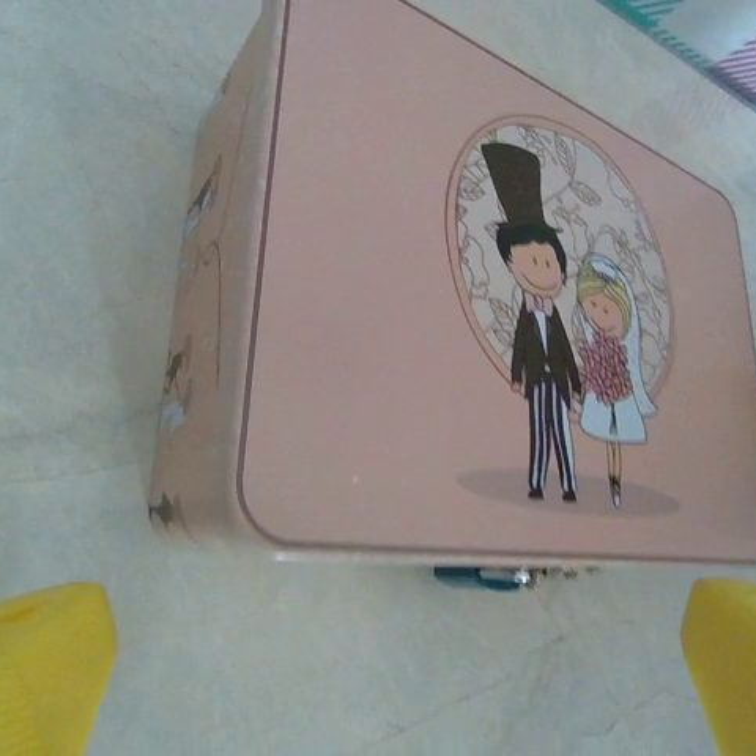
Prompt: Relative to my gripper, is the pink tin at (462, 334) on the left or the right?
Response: The pink tin at (462, 334)? right.

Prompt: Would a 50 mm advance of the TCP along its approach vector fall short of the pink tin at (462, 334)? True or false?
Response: True.

